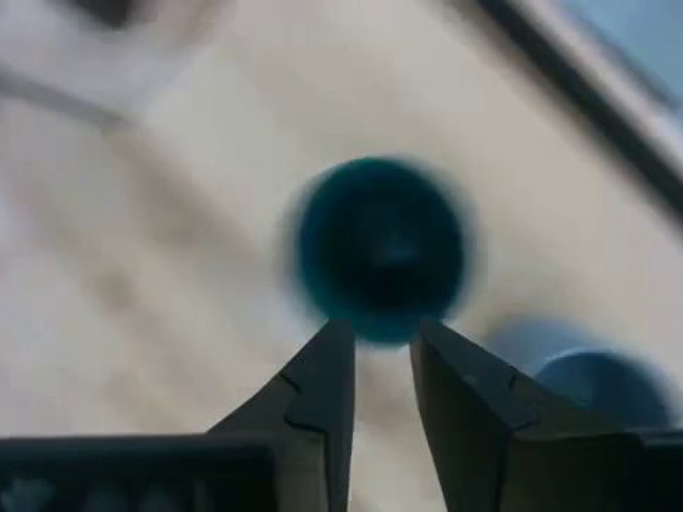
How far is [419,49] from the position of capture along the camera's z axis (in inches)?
11.56

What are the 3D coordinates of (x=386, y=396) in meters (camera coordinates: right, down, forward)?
(0.034, 0.108, 0.355)

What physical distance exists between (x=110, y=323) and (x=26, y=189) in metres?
0.126

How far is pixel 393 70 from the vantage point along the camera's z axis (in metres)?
0.296

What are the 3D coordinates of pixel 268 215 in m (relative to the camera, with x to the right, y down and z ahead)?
(-0.048, -0.027, 0.308)

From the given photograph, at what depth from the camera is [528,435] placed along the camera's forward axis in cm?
5.8

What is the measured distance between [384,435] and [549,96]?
269mm

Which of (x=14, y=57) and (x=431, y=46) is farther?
(x=14, y=57)

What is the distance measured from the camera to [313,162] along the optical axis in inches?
11.92

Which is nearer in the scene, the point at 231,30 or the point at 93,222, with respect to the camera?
the point at 231,30

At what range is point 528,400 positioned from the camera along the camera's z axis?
0.067 m

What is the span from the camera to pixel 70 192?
36.6 cm

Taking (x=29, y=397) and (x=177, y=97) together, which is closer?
(x=177, y=97)

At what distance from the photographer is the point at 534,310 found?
297 millimetres

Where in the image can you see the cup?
(382, 249)

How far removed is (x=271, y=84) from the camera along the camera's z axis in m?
0.301

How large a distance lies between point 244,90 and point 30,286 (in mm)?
241

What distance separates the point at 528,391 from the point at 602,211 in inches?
10.46
